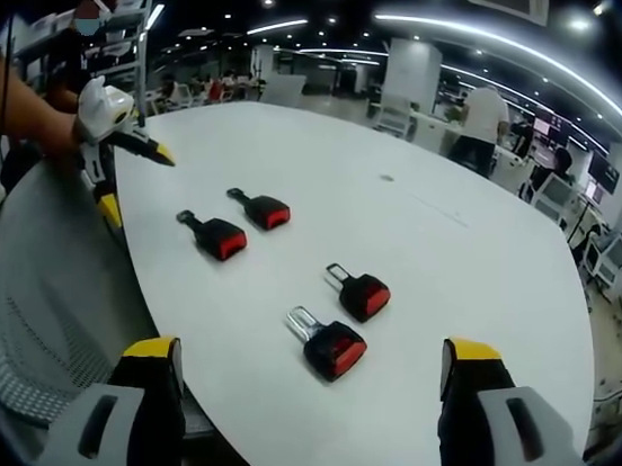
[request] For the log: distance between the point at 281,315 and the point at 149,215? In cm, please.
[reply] Approximately 32.9 centimetres.
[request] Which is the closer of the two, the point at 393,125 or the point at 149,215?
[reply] The point at 149,215.
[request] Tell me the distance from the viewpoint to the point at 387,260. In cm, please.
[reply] Approximately 36.9 centimetres.
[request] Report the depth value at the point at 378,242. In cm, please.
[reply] Approximately 40.5 centimetres.
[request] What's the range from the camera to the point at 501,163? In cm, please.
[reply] Approximately 245.2 centimetres.
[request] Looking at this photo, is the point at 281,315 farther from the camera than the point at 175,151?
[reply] No.
